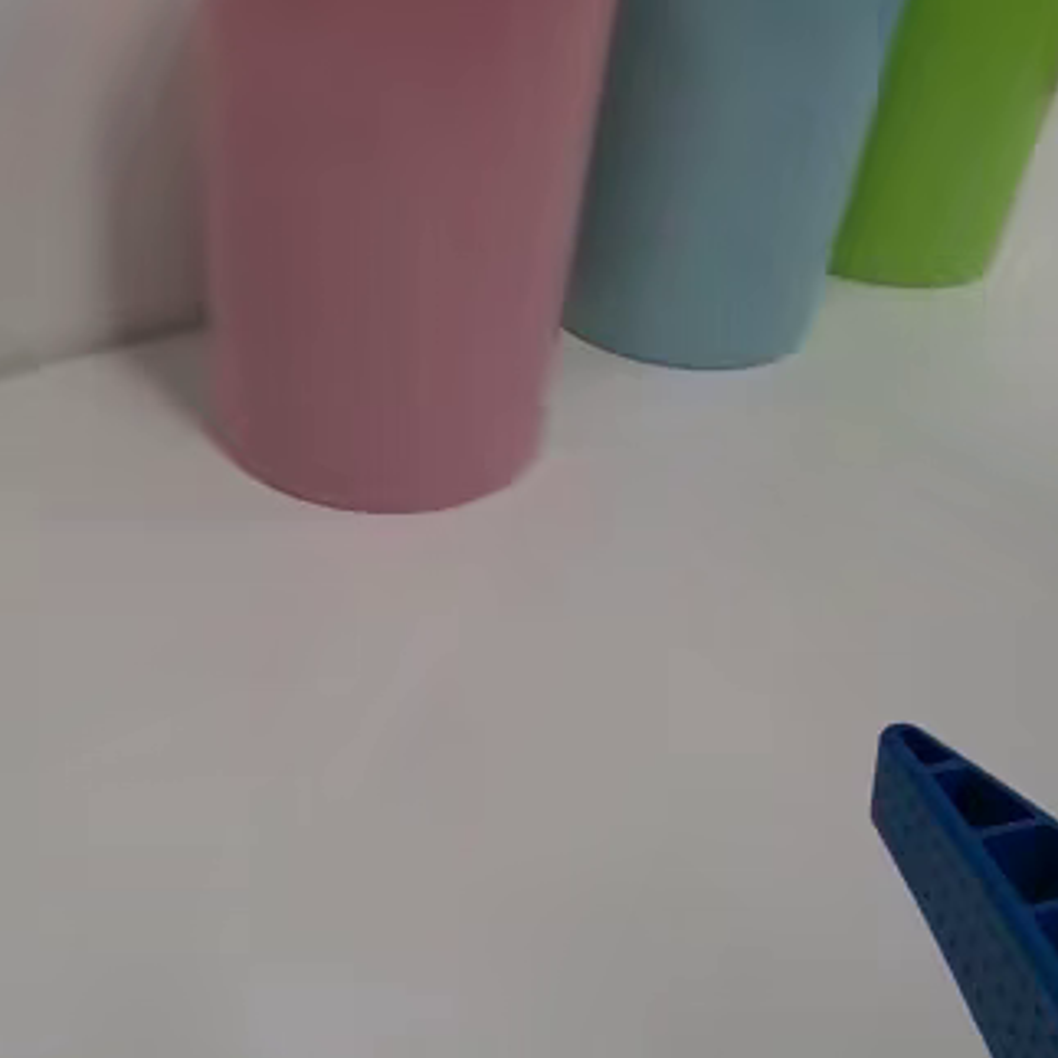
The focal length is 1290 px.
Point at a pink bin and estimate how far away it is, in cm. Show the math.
Position in the image: (401, 191)
Edge pixels: (204, 191), (581, 191)
Size in the image = 581 - 204 = 377 px
Physical size ≈ 14.6 cm
Depth = focal length × physical size / size in the image = 1290 × 14.6 / 377 = 50.0 cm
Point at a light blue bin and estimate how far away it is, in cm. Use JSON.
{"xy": [732, 113], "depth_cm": 57.6}
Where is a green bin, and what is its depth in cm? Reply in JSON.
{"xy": [971, 60], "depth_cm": 66.2}
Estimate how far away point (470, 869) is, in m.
0.38
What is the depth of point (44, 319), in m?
0.61
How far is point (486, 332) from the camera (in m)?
0.50
